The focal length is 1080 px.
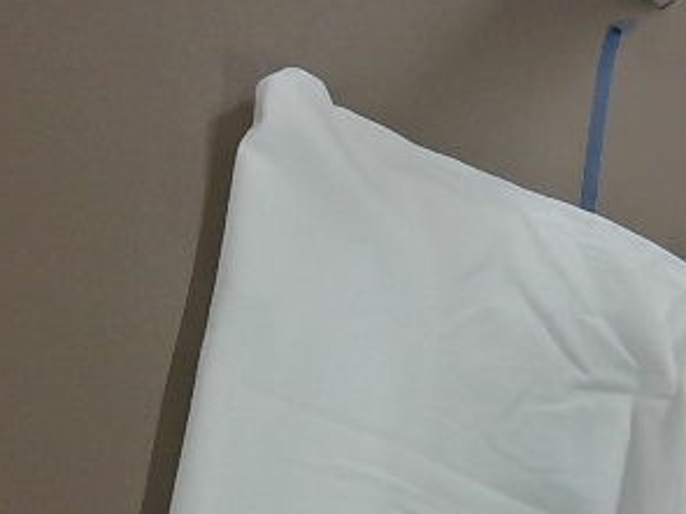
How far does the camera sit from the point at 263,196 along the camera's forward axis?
17.50 inches

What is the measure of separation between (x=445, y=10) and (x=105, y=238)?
221 mm

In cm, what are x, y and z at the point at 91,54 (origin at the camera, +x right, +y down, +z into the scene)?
(-9.7, -7.8, 42.2)

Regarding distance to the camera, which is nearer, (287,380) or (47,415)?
(47,415)

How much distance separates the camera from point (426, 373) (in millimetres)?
466

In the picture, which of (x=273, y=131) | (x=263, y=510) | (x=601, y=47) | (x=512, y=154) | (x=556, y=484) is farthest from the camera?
(x=601, y=47)

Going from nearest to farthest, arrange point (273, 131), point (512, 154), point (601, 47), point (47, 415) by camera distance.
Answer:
point (47, 415), point (273, 131), point (512, 154), point (601, 47)

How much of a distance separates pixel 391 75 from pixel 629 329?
174 millimetres

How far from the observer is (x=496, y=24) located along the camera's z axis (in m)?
0.550

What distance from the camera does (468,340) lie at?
484mm

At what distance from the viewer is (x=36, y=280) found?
38.4 cm

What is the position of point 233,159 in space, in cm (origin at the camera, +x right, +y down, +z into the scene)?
(-4.5, -4.0, 44.4)

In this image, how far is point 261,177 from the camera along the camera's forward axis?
1.464ft

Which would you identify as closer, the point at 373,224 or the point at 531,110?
the point at 373,224

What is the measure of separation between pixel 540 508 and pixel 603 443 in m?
0.053

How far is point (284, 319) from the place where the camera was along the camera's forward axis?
17.08 inches

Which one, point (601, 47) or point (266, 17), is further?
point (601, 47)

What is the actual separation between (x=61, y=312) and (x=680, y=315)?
330 millimetres

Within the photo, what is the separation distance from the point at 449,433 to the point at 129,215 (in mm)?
166

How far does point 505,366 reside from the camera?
492mm

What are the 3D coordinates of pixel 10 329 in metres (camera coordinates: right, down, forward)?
(-0.116, 0.025, 0.373)

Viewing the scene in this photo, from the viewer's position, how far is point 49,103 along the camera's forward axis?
40.6 centimetres

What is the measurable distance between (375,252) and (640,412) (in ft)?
0.542
